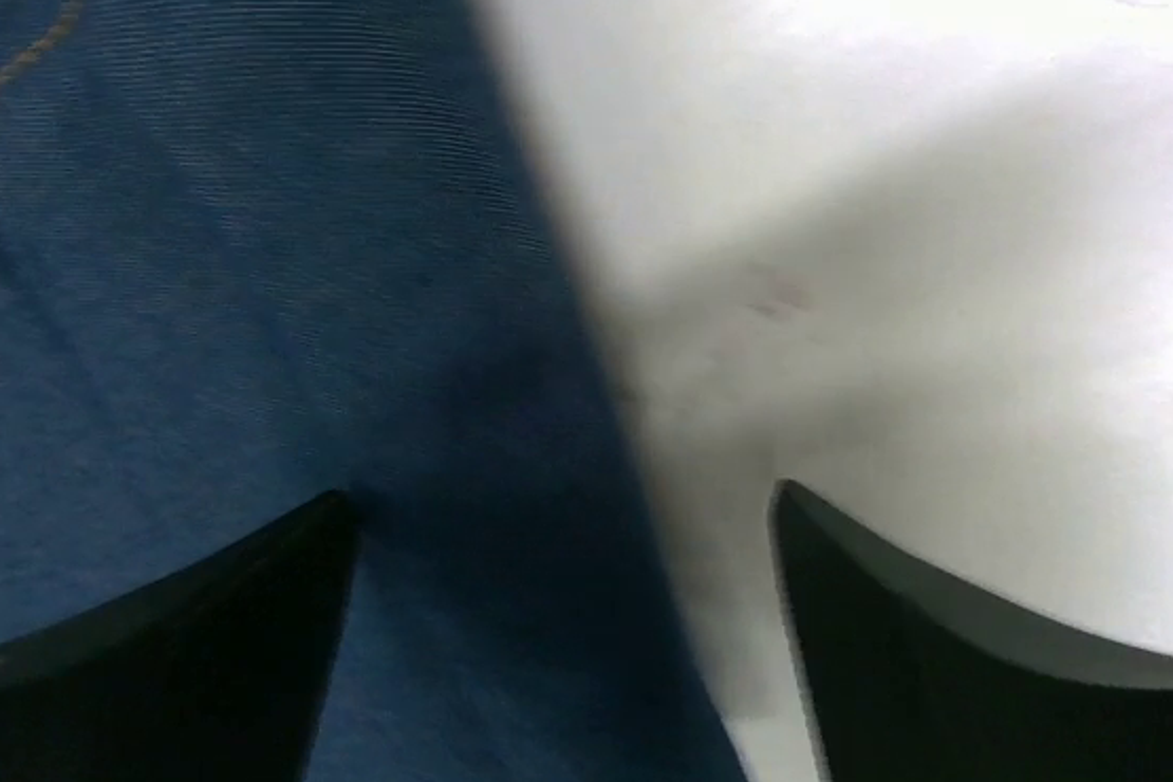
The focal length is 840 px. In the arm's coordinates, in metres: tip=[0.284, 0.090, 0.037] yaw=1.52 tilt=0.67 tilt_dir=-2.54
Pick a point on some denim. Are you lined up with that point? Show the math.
Denim: at (235, 267)
Where the gripper would land if lowered straight down: (561, 504)
Offset right in the picture ≈ -0.054 m
Offset up in the picture ≈ 0.041 m
Picture right, in the arm's axes = (cos(yaw), sin(yaw)) = (cos(1.52), sin(1.52)) = (0.051, 0.999)
Picture up, in the arm's axes = (-sin(yaw), cos(yaw)) = (-0.999, 0.051)
Move = offset right * picture right + offset up * picture up = -0.054 * (0.051, 0.999) + 0.041 * (-0.999, 0.051) = (-0.044, -0.052) m
Goal = tip + move = (0.284, 0.090) + (-0.044, -0.052) = (0.240, 0.038) m
Length of the move = sqrt((-0.044)^2 + (-0.052)^2) = 0.068 m
Lined up (within 0.02 m)? 0.068 >= 0.02, so no
